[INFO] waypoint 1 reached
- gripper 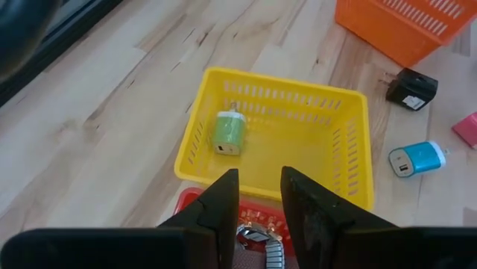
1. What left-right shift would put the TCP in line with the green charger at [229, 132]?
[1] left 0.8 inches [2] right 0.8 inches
[1]
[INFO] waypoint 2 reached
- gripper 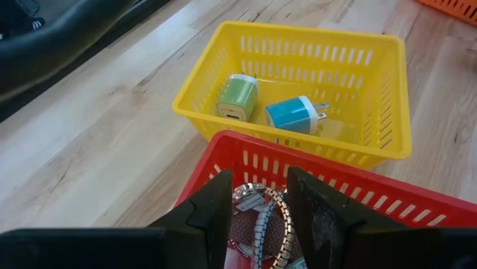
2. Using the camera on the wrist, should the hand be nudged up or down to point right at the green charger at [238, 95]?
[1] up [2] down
[1]
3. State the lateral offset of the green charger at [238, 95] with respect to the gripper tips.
left 0.5 inches
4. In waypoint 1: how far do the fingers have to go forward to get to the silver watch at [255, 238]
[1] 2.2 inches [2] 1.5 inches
[1]
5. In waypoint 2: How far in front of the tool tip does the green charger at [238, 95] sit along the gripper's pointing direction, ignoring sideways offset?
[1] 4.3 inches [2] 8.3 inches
[1]
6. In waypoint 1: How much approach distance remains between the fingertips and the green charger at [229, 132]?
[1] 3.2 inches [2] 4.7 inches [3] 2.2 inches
[2]
